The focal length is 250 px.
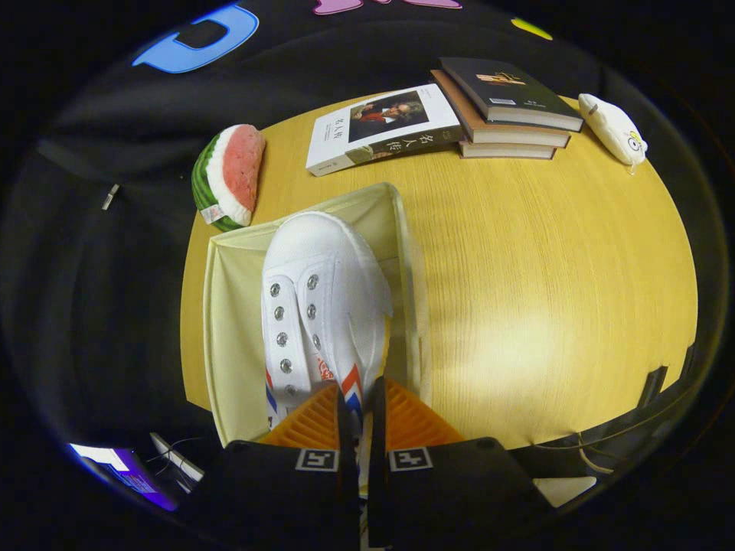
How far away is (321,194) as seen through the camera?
16.34 inches

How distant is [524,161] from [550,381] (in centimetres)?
38.2

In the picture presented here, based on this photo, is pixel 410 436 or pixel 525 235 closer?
pixel 410 436

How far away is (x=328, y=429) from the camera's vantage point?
8.4 cm

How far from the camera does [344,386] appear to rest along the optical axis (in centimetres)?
11.6

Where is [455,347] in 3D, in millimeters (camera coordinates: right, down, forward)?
(113, 105, 298)

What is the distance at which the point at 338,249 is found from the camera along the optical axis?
13.7 cm

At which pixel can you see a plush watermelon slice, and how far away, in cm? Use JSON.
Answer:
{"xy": [231, 176], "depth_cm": 38.6}

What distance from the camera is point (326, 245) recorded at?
0.140m

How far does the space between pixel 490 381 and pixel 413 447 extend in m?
0.262

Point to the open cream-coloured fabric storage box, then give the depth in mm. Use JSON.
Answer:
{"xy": [235, 306], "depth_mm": 246}

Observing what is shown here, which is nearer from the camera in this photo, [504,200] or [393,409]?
[393,409]

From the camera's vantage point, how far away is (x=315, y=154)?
39.3 cm

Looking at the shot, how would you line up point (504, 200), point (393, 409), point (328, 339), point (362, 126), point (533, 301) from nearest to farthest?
point (393, 409) < point (328, 339) < point (533, 301) < point (504, 200) < point (362, 126)

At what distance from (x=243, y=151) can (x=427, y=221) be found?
15.30 inches

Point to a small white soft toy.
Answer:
(614, 126)

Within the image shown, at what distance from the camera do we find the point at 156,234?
0.675m

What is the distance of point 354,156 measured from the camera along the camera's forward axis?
36.7 centimetres

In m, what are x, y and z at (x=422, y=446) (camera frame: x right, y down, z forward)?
(0.020, 0.071, 0.069)

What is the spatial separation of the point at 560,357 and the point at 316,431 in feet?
1.060
